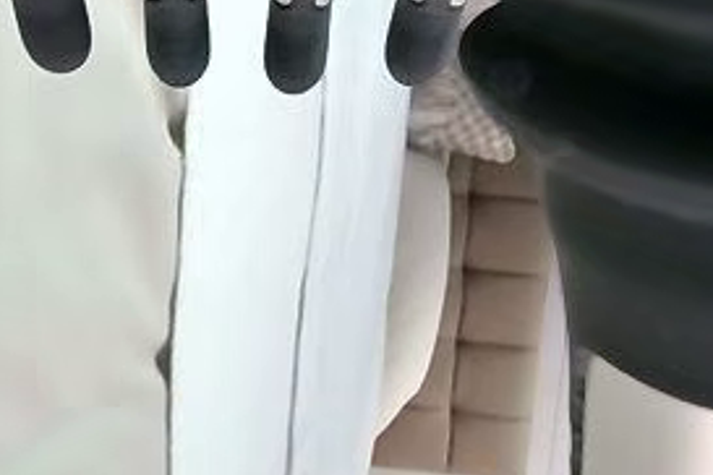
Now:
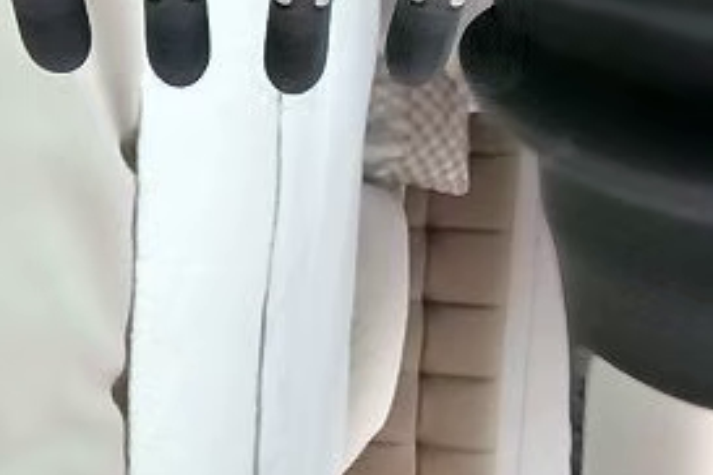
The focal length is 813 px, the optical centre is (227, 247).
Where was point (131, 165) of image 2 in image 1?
[179, 152]
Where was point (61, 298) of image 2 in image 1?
[112, 274]
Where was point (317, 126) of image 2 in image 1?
[358, 105]
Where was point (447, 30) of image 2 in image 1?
on the gripper
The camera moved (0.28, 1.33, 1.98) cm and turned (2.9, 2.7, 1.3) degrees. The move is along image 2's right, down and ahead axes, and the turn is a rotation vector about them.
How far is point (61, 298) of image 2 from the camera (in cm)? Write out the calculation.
Match in image 1: (112, 274)
Lens distortion: small
Without the rotation = (112, 274) rotated by (-2.9, -2.7, -1.3) degrees = (73, 319)
Disparity in y = 319 - 298 = 21 px
Pixels from centre = 319 - 247 = 72 px
Depth = (focal length * move down - pixels from centre * move ahead) / disparity = (813 * 1.33 - 72 * 1.98) / 21 = (1081.29 - 142.56) / 21 = 938.73 / 21 = 44.7 cm
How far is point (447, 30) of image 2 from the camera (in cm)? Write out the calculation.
Match in image 1: it moves with the camera, so can't triangulate
Depth ≈ 14.3 cm
